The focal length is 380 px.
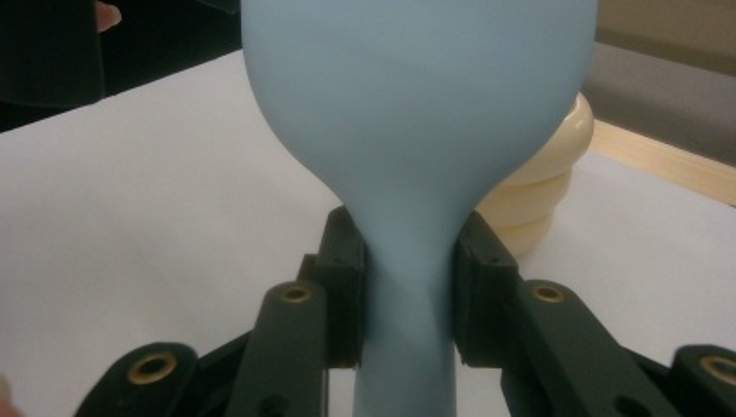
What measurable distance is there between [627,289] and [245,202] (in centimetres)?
27.0

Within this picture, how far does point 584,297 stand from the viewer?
0.753 ft

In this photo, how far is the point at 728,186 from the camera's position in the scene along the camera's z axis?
337mm

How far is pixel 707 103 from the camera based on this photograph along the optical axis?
5.672 feet

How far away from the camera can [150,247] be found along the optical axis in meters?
0.263

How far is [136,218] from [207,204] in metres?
0.052

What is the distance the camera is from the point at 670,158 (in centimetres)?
36.8

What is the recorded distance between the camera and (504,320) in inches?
2.90

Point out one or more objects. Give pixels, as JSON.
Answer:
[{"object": "narrow handle", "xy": [407, 285]}]

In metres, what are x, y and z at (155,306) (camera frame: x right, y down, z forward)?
(-0.130, 0.060, 0.230)

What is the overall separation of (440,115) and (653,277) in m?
0.253

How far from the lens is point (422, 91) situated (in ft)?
0.206

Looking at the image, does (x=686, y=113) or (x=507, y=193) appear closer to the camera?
(x=507, y=193)

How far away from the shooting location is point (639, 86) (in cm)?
185.6

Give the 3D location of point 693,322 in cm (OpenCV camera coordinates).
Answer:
(19.0, 6.6, 21.8)

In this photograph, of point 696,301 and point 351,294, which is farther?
point 696,301

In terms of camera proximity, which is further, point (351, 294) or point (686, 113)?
point (686, 113)

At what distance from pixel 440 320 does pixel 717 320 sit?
238 mm
